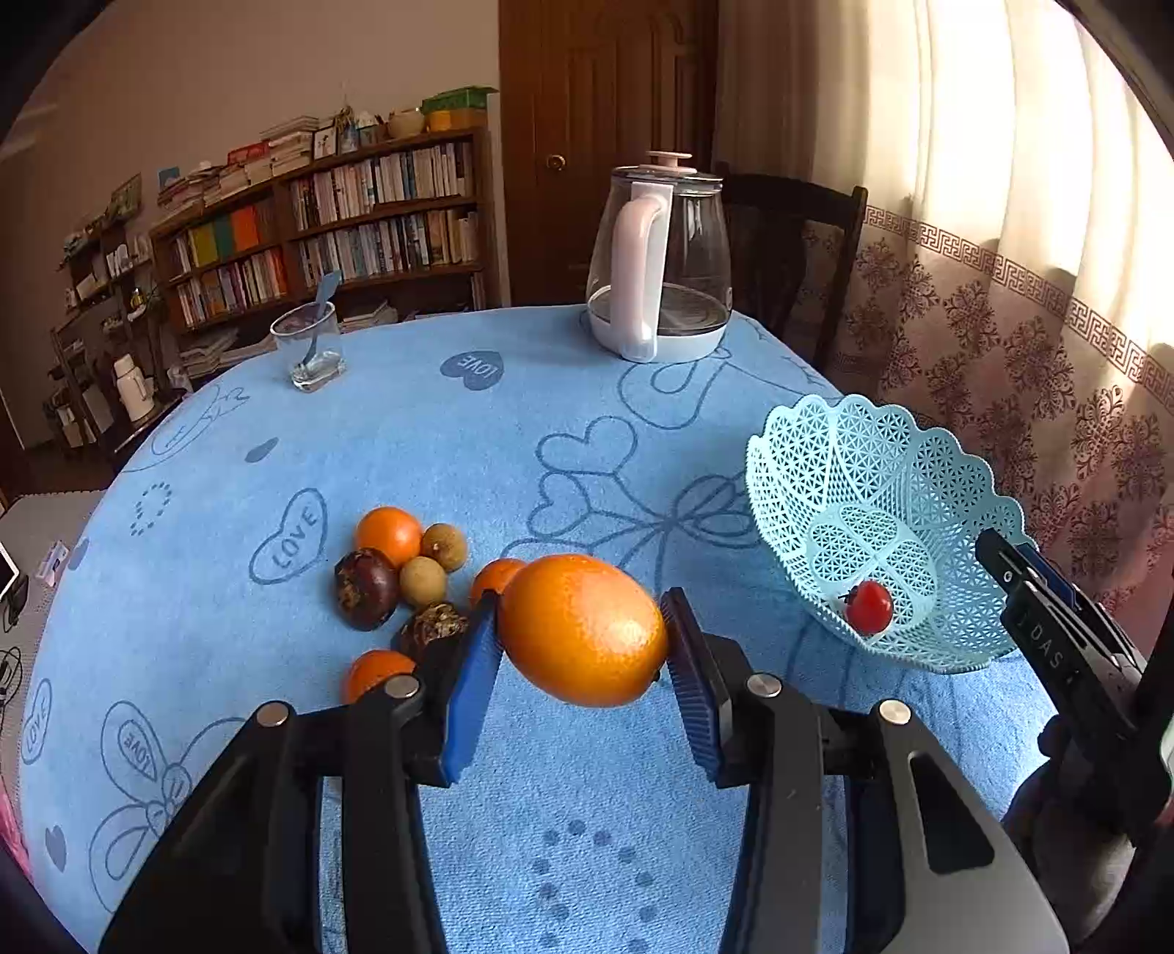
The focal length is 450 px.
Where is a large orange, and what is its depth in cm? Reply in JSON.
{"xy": [584, 630], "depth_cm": 9.7}
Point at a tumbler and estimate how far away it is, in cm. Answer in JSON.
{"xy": [309, 346], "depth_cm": 38.0}
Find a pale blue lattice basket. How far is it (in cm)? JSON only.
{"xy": [830, 456], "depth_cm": 29.1}
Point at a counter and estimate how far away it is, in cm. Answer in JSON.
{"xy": [456, 441], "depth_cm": 33.2}
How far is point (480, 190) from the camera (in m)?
1.33
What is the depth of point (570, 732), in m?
0.18
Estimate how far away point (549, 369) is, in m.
0.41
